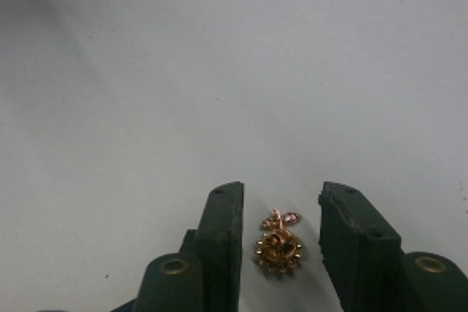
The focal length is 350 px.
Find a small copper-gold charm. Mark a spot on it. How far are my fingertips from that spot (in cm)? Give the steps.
Where the fingertips would meet: pixel (279, 217), depth ~ 11.2 cm
Small copper-gold charm: pixel (277, 245), depth ~ 10.7 cm
Forward = object depth - fingertip depth = 10.7 - 11.2 = -0.5 cm
Right of the fingertips ~ -0.1 cm
Down from the fingertips ~ 0.9 cm
Total distance = sqrt(forward**2 + right**2 + down**2) = sqrt((-0.5)**2 + (-0.1)**2 + 0.9**2) = 1.0 cm
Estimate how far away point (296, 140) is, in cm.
13.0
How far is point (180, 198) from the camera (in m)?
0.123
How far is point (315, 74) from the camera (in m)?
0.145
